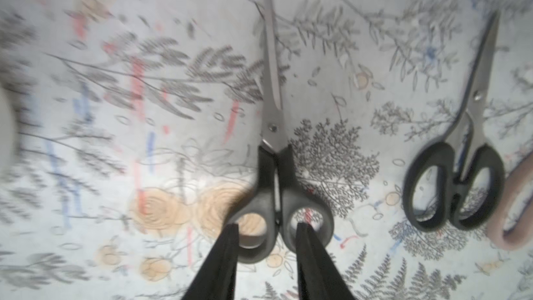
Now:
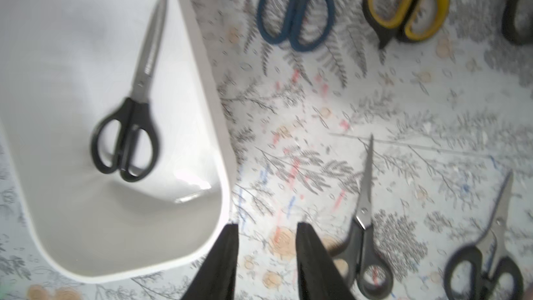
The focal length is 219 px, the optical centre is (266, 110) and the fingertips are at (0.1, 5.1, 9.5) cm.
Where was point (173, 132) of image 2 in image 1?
out of view
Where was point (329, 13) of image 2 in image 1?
out of view
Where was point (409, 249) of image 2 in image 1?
[353, 170]
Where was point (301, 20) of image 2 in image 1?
out of view
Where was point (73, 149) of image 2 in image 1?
out of view
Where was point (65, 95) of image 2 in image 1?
out of view
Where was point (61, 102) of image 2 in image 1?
out of view
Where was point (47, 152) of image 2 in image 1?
out of view
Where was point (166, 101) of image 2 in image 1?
out of view
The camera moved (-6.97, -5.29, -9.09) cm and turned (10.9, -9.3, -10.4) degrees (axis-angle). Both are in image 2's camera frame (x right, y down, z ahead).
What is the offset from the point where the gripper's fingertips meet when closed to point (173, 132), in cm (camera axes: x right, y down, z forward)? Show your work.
In image 1: out of view, so can't triangulate
Estimated depth ≈ 22.1 cm
Right of the camera = (x − centre x) × depth ÷ focal length = (173 − 266) × 22.1 ÷ 219 = -9.4 cm
Down from the camera = (y − centre y) × depth ÷ focal length = (132 − 110) × 22.1 ÷ 219 = 2.2 cm
Offset = (right, down, depth) − fingertips = (-9.4, 2.2, 22.1) − (0.1, 5.1, 9.5) = (-9.5, -2.9, 12.6) cm
Between the fingers? no
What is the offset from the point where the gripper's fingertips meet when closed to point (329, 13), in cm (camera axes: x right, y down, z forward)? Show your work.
In image 1: out of view, so can't triangulate
Estimated depth ≈ 18.9 cm
Right of the camera ≈ 5.4 cm
Down from the camera ≈ -7.8 cm
Offset = (right, down, depth) − fingertips = (5.4, -7.8, 18.9) − (0.1, 5.1, 9.5) = (5.3, -12.9, 9.4) cm
Between the fingers? no
